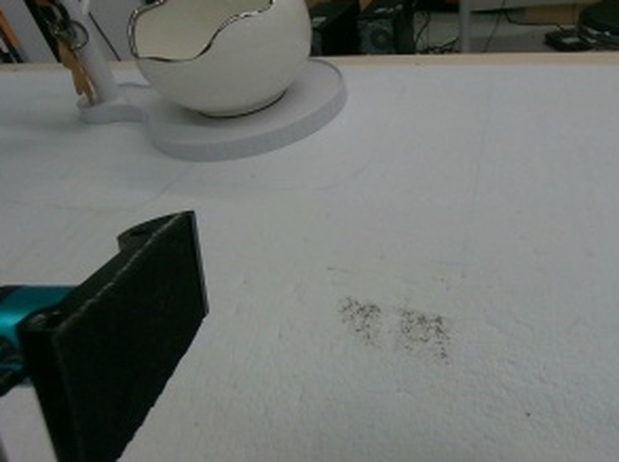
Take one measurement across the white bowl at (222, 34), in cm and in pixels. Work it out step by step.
Physical span ≈ 12.3 cm
Opposite edges: (140, 67), (306, 12)
Span in the image = √((306 - 140)² + (67 - 12)²) = 175 px
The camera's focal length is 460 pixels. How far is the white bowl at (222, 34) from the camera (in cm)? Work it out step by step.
Distance from the camera = focal length · physical span / span in the image = 460 · 12.3 / 175 = 32.3 cm
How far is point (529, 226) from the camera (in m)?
0.237
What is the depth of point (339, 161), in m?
0.311
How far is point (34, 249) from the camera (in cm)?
27.4
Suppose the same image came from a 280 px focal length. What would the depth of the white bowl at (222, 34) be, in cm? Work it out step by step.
Distance from the camera = focal length · physical span / span in the image = 280 · 12.3 / 175 = 19.7 cm
